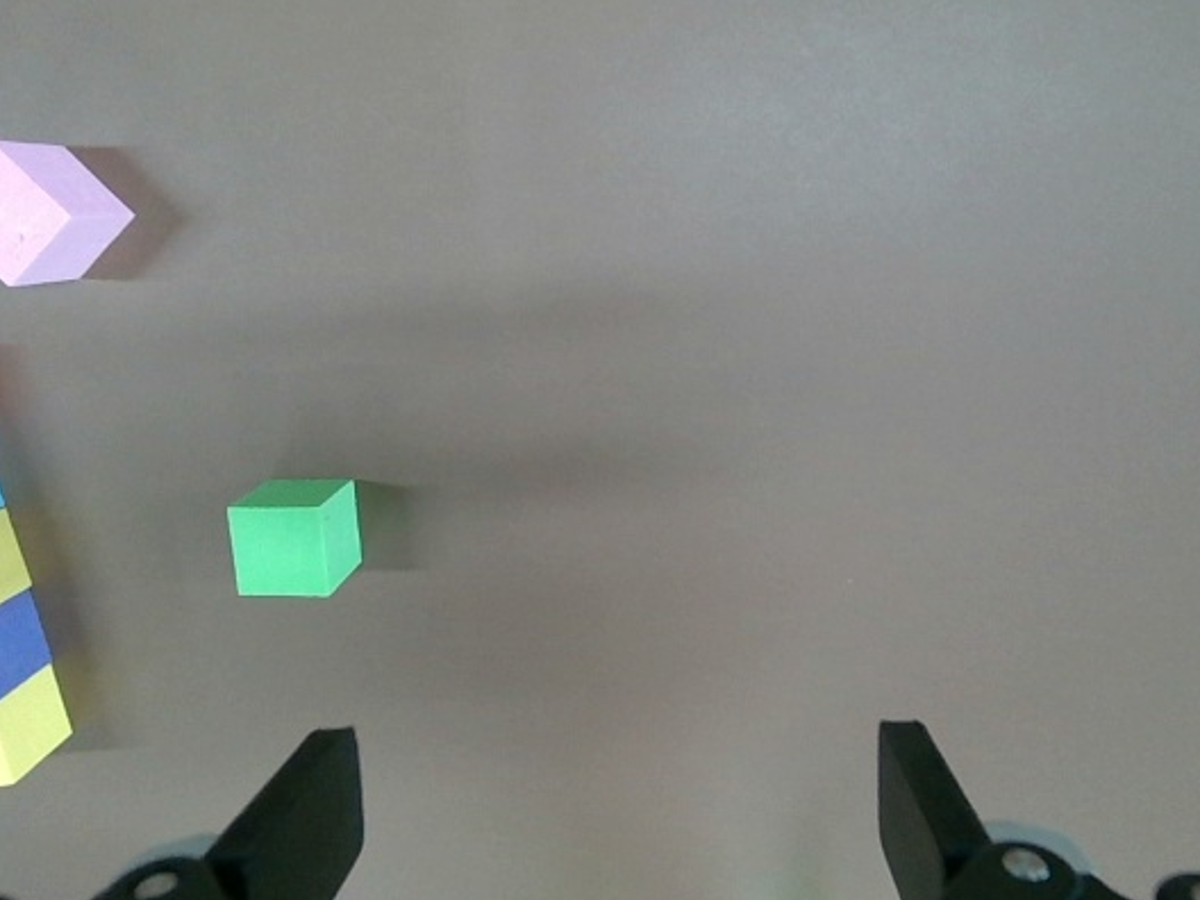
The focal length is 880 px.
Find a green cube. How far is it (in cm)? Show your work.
Position in the image: (296, 528)
Edge pixels: (230, 538), (360, 538)
Apparent size = 360 - 230 = 130 px
Actual size ≈ 8.0 cm
Distance from the camera = focal length × actual size / apparent size = 880 × 8.0 / 130 = 54.2 cm
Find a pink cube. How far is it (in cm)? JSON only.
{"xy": [28, 210], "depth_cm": 50.6}
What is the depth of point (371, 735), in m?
0.658
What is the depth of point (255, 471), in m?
0.608
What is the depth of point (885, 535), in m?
0.614
